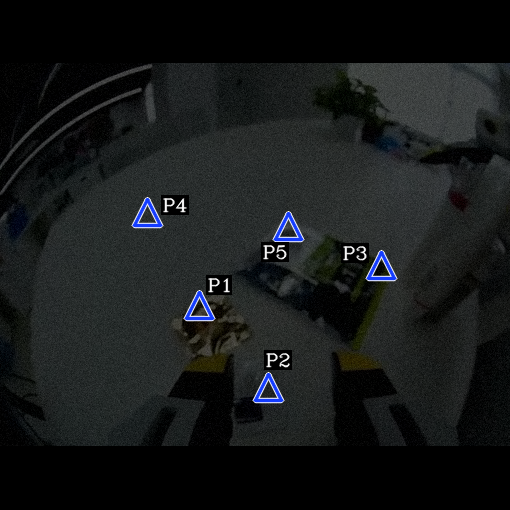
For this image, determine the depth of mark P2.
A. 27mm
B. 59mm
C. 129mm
C. 129mm

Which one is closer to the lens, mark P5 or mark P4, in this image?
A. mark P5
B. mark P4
A. mark P5

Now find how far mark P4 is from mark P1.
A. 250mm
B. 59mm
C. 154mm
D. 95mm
A. 250mm

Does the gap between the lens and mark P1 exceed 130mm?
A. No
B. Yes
B. Yes

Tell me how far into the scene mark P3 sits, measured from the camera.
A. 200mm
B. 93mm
A. 200mm

